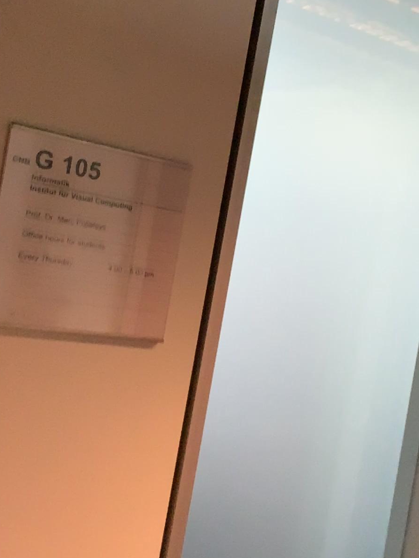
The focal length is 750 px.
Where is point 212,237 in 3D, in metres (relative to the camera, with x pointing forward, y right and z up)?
(0.92, 0.00, 0.05)

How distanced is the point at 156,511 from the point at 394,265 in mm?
546

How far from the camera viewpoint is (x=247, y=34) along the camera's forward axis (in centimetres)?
91

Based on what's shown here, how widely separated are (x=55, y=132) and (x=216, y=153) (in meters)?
0.20

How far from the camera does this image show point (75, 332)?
85cm

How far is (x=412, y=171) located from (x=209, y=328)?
493 mm

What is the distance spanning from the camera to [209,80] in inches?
35.0

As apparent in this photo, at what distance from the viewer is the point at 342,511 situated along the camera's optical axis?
1179 millimetres

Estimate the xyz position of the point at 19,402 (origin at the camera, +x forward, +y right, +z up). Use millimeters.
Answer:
(831, -205, -134)

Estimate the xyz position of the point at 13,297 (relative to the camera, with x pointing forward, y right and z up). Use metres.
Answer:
(0.81, -0.21, -0.02)

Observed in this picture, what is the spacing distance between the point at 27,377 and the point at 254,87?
1.44 ft

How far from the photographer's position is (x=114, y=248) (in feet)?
2.80

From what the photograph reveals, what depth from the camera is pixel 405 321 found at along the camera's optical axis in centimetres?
119

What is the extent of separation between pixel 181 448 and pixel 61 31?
50 cm

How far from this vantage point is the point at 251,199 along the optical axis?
95.9 inches

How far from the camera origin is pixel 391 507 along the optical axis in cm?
122

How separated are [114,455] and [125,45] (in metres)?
0.47

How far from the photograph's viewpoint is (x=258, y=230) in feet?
8.12
